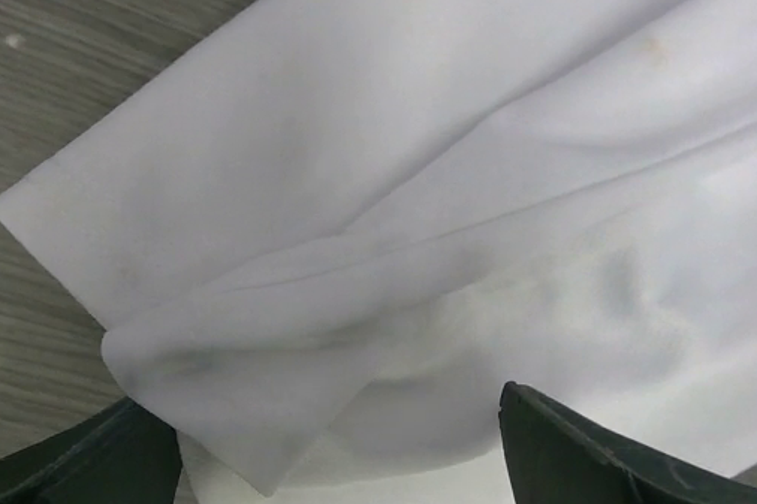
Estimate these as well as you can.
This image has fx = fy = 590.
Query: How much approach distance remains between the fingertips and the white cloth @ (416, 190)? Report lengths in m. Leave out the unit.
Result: 0.035
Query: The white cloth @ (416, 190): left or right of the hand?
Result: right
